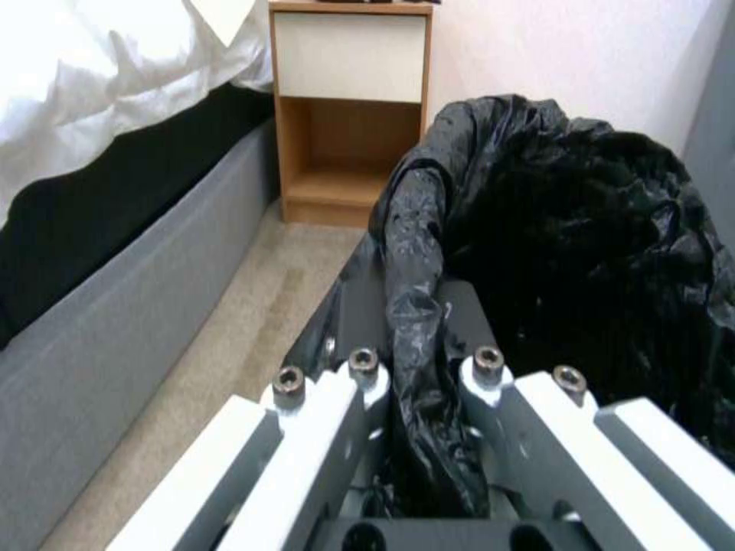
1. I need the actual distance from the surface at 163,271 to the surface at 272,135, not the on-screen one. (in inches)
23.2 inches
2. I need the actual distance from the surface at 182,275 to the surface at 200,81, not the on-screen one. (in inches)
10.5 inches
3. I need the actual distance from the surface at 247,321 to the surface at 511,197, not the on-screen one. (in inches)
27.2 inches
